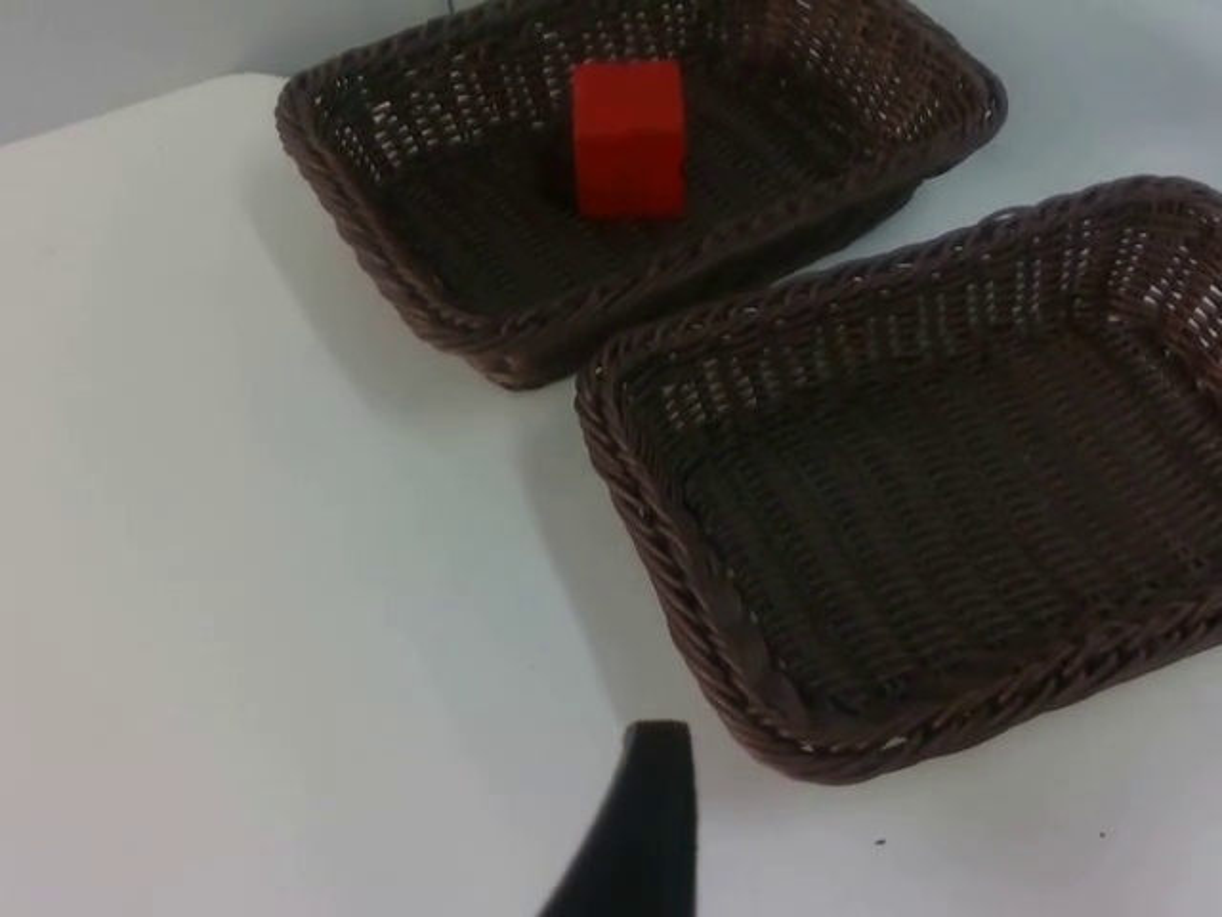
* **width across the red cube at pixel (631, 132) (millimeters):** 49
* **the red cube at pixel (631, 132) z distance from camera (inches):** 20.0
